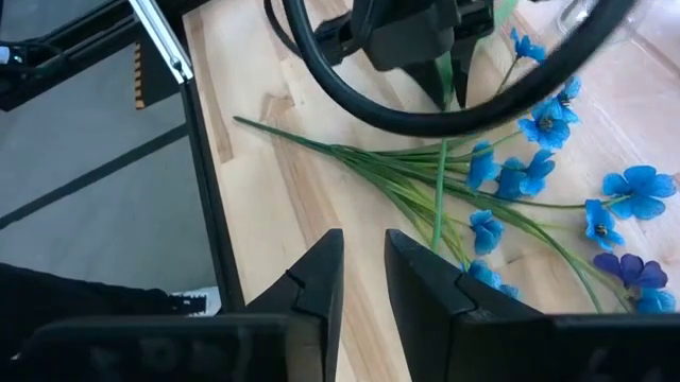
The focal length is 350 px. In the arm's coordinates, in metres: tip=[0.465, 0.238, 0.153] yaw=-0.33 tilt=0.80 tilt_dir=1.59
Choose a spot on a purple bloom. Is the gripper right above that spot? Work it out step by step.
Purple bloom: at (641, 274)
Where the gripper would land: (425, 290)
Offset right in the image ≈ 0.132 m
Offset up in the image ≈ 0.006 m
Image right, in the arm's axes = (cos(yaw), sin(yaw)) = (cos(-0.33), sin(-0.33)) = (0.946, -0.324)
Image up, in the arm's axes = (-sin(yaw), cos(yaw)) = (0.324, 0.946)
Move = offset right × image right + offset up × image up = 0.132 × (0.946, -0.324) + 0.006 × (0.324, 0.946) = (0.127, -0.037) m
New position = tip + move = (0.465, 0.238) + (0.127, -0.037) = (0.592, 0.201) m
Distance to move = √(0.127² + (-0.037)²) = 0.132 m
Lined up (within 0.02 m)? 0.132 ≥ 0.02, so no
